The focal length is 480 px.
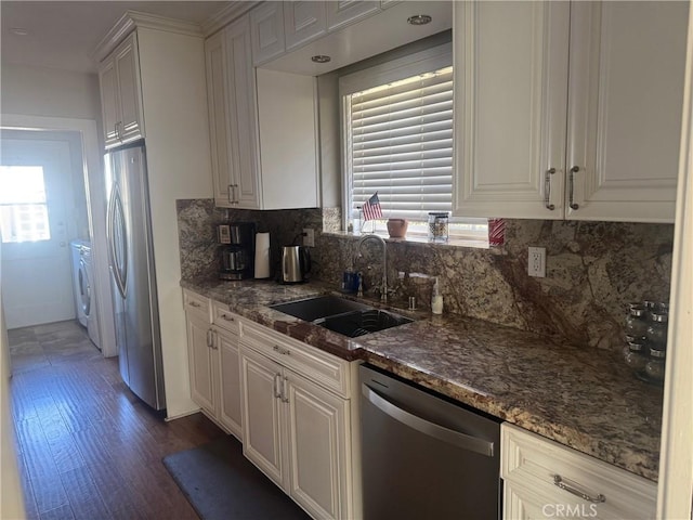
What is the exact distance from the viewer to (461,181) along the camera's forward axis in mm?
1661

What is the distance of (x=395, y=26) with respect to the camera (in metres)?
2.03

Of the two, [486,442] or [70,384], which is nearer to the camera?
[486,442]

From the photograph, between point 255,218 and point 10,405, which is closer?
point 10,405

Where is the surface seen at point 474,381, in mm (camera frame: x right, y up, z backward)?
(375, -356, -1404)

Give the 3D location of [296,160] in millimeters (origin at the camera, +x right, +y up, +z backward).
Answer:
(-311, 613, -2971)

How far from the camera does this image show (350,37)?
2.18 metres

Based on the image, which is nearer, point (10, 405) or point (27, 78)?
point (10, 405)

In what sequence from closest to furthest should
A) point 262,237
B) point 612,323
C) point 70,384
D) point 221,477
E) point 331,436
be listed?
point 612,323 < point 331,436 < point 221,477 < point 262,237 < point 70,384

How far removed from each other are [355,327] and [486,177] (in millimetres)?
1137

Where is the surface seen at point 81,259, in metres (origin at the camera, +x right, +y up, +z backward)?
(-2.90, 0.01, -5.26)

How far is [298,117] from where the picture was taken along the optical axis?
9.70ft

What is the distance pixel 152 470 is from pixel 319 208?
71.1 inches

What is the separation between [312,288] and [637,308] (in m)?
1.80

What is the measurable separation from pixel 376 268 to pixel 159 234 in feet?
4.94

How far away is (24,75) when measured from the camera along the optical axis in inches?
160

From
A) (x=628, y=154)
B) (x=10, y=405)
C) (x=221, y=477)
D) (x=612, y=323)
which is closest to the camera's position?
(x=10, y=405)

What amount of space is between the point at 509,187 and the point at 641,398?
0.70 meters

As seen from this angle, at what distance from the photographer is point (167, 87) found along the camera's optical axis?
3.12 meters

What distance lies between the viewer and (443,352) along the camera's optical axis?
1674 millimetres

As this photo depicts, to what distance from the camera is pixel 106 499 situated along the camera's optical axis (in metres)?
2.46

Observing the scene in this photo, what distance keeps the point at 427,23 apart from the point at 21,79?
3.75 metres

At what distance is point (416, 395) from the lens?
1542 mm
